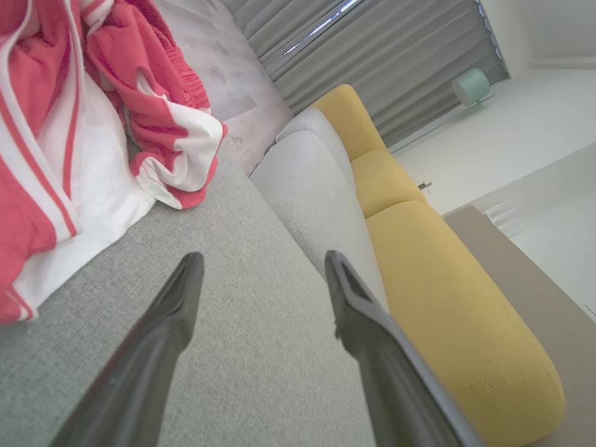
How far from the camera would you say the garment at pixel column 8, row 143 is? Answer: 4.5 inches.
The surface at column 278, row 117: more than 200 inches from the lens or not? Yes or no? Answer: No.
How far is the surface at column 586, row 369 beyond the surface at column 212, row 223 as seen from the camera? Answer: 25.7 inches.
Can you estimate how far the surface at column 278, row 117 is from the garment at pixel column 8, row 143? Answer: 110.7 inches.
